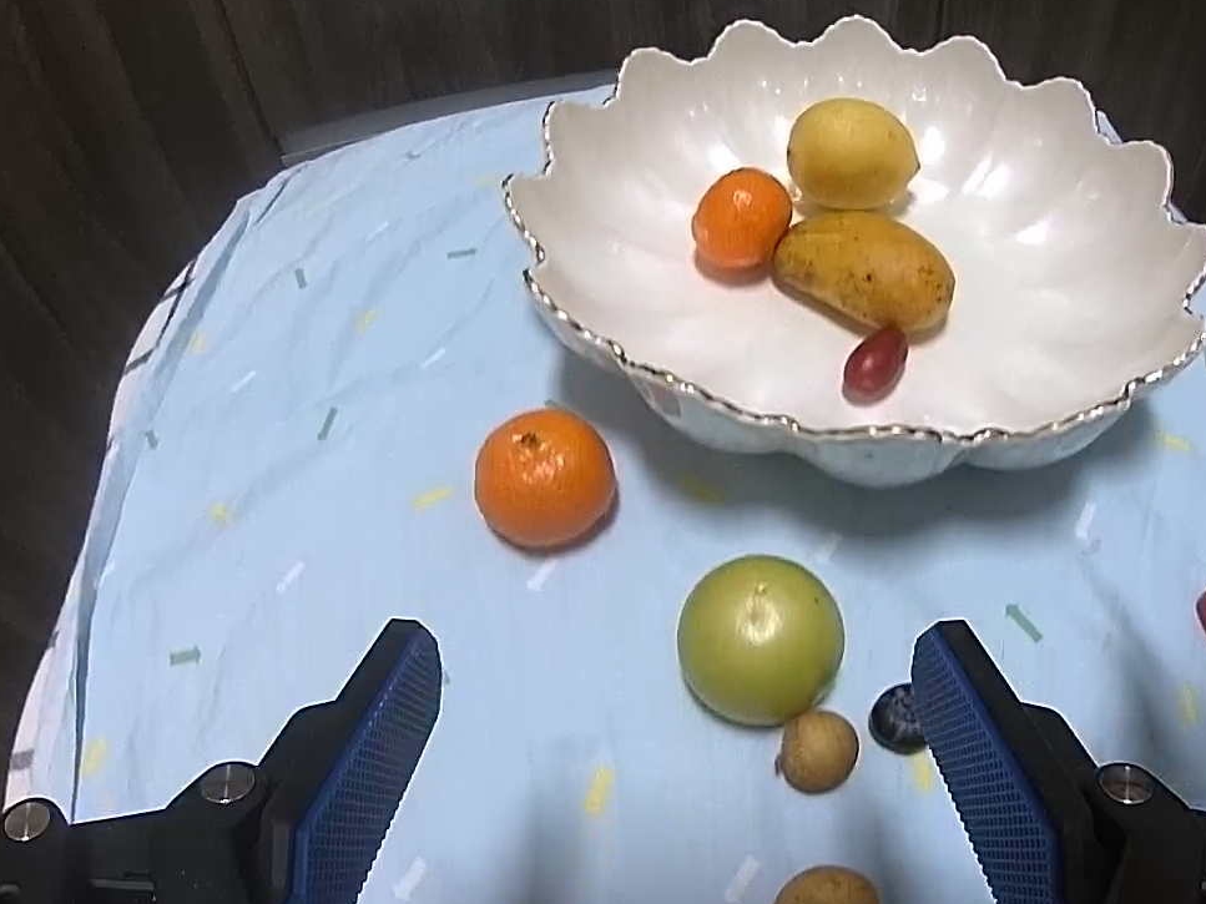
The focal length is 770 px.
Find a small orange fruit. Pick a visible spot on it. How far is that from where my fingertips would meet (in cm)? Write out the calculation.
Where the fingertips would meet: pixel (672, 630), depth ≈ 13.1 cm
Small orange fruit: pixel (543, 468), depth ≈ 24.4 cm
Forward = object depth − fingertip depth = 24.4 − 13.1 = 11.3 cm
Right of the fingertips ≈ -4.2 cm
Down from the fingertips ≈ -2.3 cm
Distance = √(forward² + right² + down²) = √(11.3² + (-4.2)² + (-2.3)²) = 12.3 cm
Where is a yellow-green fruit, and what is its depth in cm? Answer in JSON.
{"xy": [854, 158], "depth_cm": 32.0}
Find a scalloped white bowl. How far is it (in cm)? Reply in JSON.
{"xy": [1061, 237], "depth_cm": 32.5}
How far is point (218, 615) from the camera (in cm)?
24.4
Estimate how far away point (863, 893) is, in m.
0.17
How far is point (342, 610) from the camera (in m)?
0.25
